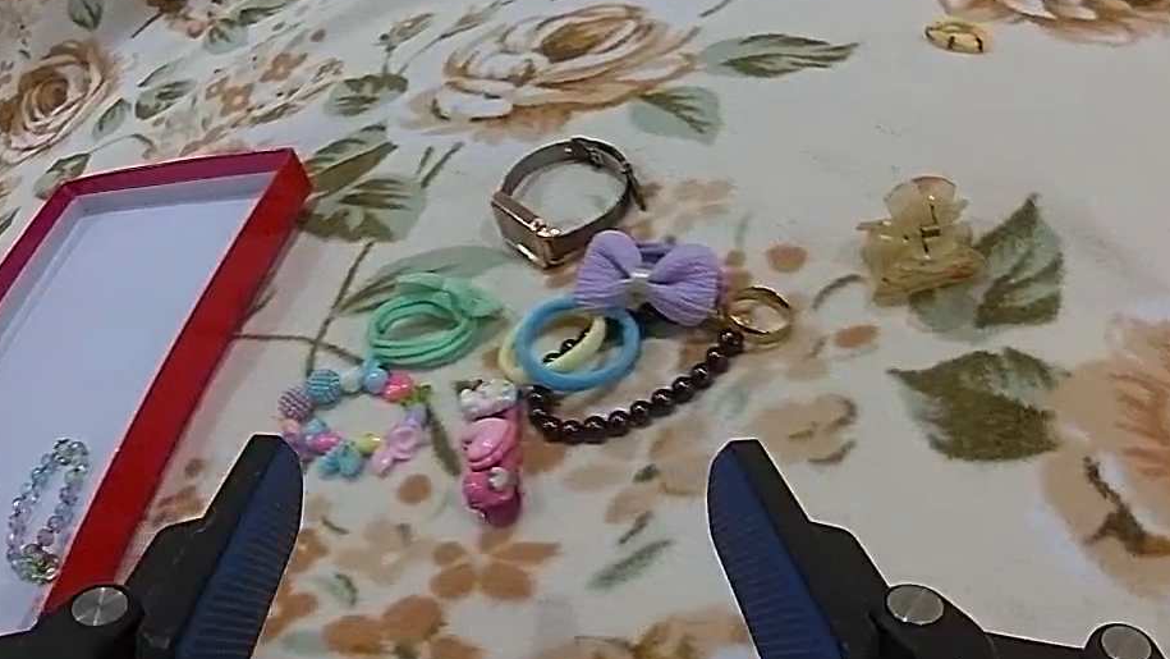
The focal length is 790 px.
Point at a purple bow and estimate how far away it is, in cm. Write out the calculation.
Position in the image: (620, 270)
Edge pixels: (580, 265), (722, 290)
Span in pixels = sqrt((722 - 580)^2 + (290 - 265)^2) = 144 px
True span ≈ 5.0 cm
Depth = focal length * true span / span in pixels = 790 * 5.0 / 144 = 27.4 cm
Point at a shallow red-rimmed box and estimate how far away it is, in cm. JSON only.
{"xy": [101, 328], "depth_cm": 40.6}
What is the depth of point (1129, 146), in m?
0.23
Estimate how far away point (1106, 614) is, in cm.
13.2
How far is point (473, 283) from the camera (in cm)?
32.5
